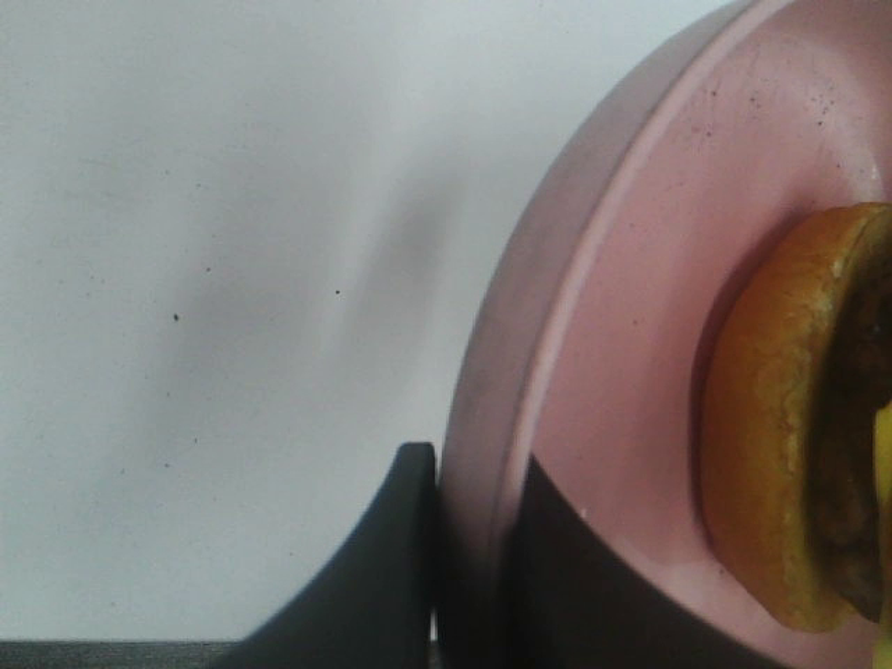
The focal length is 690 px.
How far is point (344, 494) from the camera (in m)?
0.255
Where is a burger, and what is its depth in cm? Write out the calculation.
Location: (802, 418)
Edge pixels: (795, 229), (795, 629)
Span in pixels = 629 - 229 = 400 px
Real span ~ 8.8 cm
Distance = focal length * real span / span in pixels = 690 * 8.8 / 400 = 15.2 cm
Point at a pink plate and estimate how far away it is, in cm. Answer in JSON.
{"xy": [613, 307], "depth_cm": 13.8}
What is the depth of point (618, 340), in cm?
14.1
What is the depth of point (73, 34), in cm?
20.0
